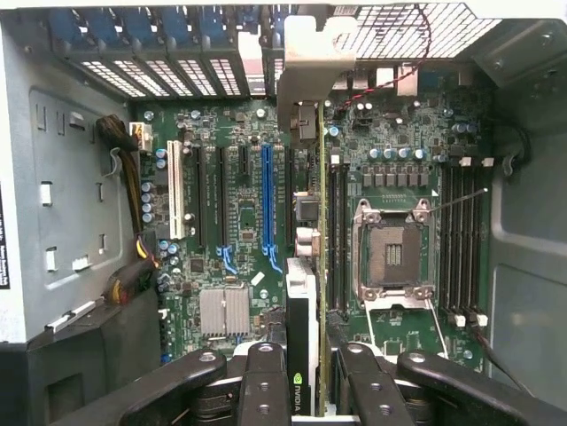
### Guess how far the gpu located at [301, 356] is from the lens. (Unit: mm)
Around 121 mm.

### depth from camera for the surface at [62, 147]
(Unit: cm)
Around 21.4 cm.

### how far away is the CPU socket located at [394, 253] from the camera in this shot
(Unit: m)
Around 0.324 m.

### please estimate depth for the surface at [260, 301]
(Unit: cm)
Around 32.6 cm.

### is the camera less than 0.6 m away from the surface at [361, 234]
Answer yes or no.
Yes.

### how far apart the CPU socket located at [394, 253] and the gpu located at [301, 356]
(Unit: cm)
Around 22.5 cm.

